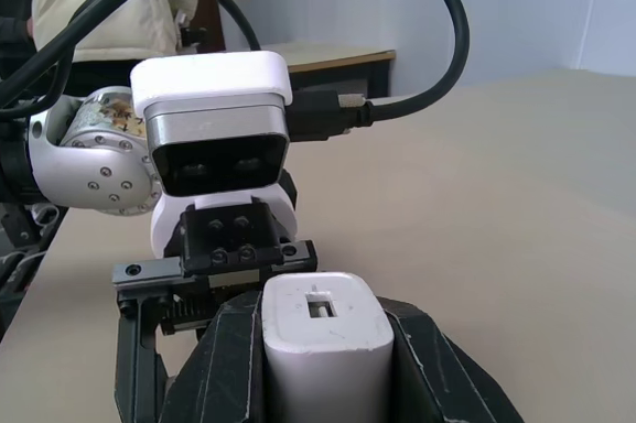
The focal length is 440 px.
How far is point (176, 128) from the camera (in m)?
0.12
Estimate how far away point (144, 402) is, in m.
0.13
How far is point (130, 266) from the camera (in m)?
0.16
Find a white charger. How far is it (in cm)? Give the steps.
Location: (327, 333)
Edge pixels: (271, 398), (387, 391)
Span in pixels = sqrt((387 - 271)^2 + (398 - 391)^2) = 116 px
Real span: about 1.9 cm
Depth = focal length * real span / span in pixels = 440 * 1.9 / 116 = 7.2 cm
